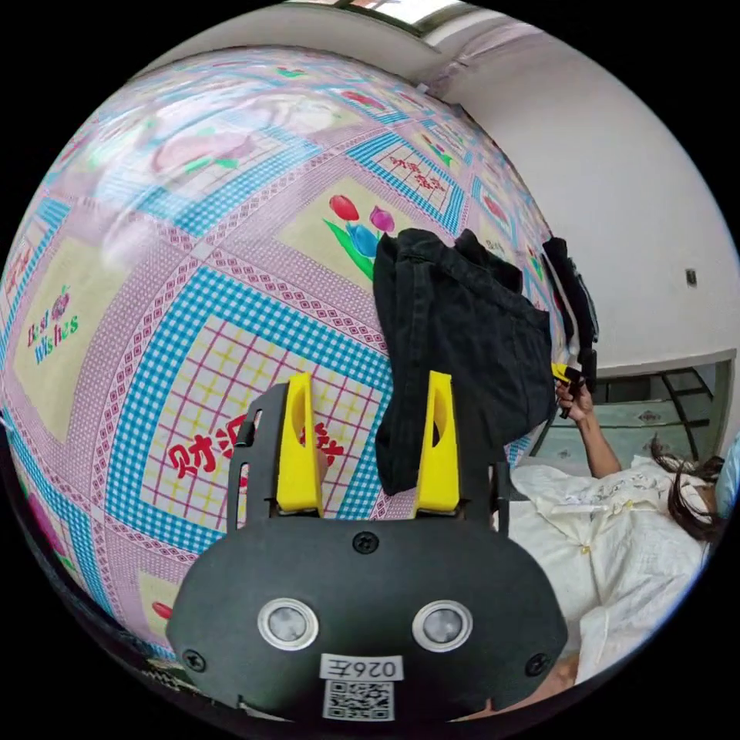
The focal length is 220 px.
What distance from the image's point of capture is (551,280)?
0.775 m

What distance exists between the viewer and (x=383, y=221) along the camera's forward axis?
264mm

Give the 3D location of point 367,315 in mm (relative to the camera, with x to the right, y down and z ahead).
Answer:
(-6, -68, 234)

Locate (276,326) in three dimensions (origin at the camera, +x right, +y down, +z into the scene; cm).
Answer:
(-8.8, -4.6, 18.4)

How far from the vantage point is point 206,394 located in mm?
150

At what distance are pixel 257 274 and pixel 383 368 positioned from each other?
0.532ft

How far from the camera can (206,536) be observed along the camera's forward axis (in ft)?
0.425

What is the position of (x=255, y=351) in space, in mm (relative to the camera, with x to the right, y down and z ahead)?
(-102, -23, 173)

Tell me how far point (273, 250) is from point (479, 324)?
28.9 cm

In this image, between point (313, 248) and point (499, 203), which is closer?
point (313, 248)

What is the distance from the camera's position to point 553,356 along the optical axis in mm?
646

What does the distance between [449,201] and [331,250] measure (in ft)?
1.226

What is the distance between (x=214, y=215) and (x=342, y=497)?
0.324 meters

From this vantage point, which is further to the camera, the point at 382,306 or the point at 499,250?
the point at 499,250

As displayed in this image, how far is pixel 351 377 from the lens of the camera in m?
0.218

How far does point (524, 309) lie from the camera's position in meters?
0.381

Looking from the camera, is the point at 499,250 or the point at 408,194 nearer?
the point at 408,194

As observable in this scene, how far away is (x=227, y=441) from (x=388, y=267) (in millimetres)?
253

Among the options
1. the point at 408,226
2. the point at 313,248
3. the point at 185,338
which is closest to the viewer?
the point at 185,338

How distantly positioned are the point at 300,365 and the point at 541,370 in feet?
1.630

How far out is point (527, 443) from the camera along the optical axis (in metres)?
0.462

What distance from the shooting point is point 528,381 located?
36.9cm

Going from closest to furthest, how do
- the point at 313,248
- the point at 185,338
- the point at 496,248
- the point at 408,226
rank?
the point at 185,338, the point at 313,248, the point at 408,226, the point at 496,248
